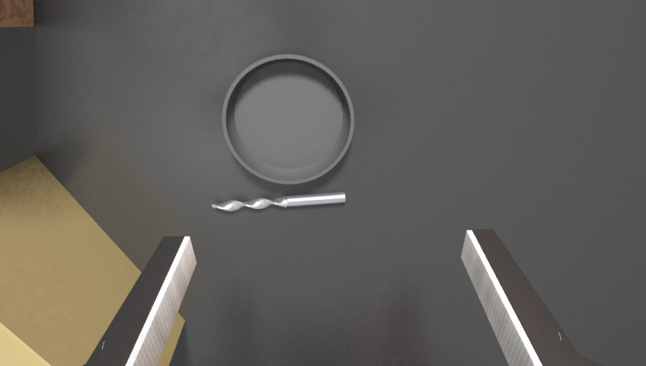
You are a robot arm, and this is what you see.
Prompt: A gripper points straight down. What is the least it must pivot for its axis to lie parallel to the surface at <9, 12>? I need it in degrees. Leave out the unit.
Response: 0

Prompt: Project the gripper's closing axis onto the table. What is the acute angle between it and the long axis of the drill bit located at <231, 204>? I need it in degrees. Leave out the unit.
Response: 1

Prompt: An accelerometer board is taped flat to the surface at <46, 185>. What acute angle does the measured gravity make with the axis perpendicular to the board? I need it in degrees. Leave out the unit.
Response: 90

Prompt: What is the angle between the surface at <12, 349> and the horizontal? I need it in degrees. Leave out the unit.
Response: 0

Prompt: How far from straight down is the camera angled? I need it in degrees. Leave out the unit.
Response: 23

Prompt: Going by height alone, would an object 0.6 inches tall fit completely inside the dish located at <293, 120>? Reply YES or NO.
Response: NO

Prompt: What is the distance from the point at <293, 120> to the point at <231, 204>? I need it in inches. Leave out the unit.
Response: 1.9

